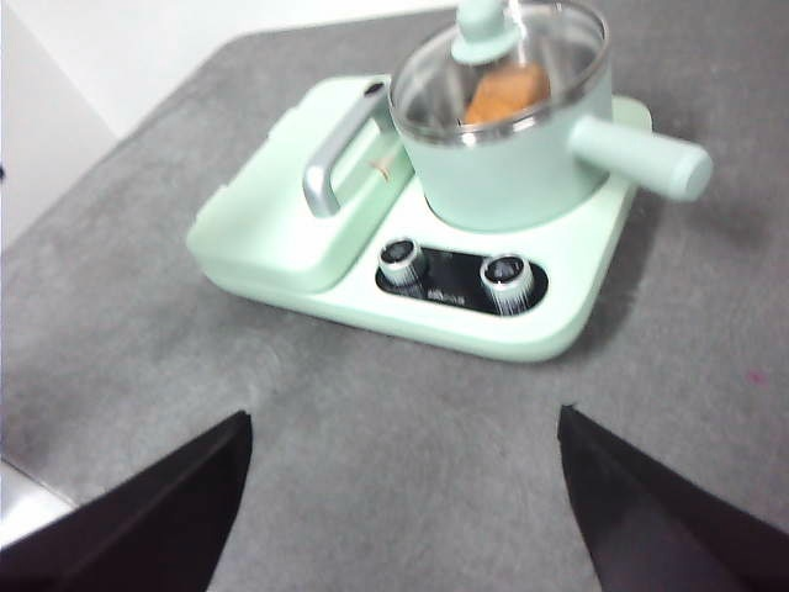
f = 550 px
in-plane offset from the gripper's centerline to the lid ... 7.5 cm to the right; 8.2 cm up.
in-plane offset from the gripper's centerline to the potatoes ... 7.1 cm to the right; 6.3 cm up.
